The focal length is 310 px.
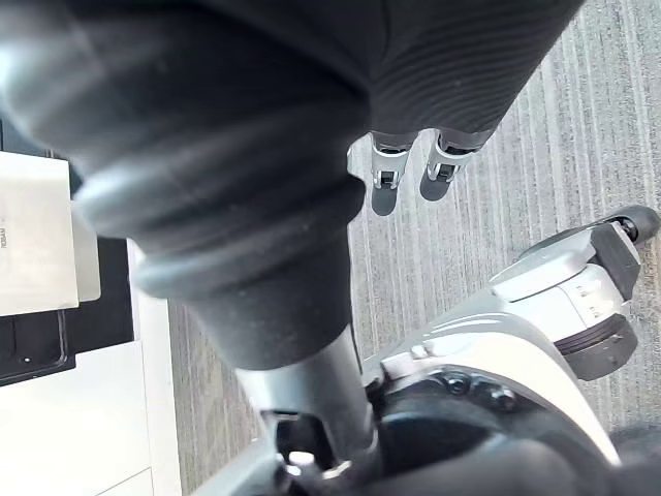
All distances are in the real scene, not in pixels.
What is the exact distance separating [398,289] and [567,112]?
1.387 feet

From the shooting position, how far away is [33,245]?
0.57m

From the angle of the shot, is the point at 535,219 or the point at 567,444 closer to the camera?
the point at 567,444

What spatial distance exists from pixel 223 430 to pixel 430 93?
3.776ft

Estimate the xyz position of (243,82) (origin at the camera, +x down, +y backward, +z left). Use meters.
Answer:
(-0.029, -0.050, 0.013)

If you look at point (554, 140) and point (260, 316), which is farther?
point (554, 140)

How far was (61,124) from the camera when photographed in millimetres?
50

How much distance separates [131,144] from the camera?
5.1cm

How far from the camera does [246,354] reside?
7.1 centimetres

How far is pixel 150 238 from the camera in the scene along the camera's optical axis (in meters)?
0.06

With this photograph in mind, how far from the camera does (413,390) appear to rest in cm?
10.6

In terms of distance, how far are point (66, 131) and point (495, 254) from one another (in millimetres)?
633

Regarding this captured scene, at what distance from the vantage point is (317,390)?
0.07 meters

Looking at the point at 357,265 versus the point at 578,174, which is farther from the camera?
the point at 357,265

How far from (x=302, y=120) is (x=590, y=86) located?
644 mm

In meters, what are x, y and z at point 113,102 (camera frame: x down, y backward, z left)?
(-0.025, -0.048, 0.033)

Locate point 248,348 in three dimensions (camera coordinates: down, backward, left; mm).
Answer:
(20, -70, 17)

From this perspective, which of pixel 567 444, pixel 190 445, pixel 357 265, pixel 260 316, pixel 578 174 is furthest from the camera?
pixel 190 445

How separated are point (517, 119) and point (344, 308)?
0.62m

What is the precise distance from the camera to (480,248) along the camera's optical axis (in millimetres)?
584

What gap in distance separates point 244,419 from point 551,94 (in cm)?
106.1

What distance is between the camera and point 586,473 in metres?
0.09

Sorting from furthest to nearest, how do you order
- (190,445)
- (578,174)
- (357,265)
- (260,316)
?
(190,445)
(357,265)
(578,174)
(260,316)
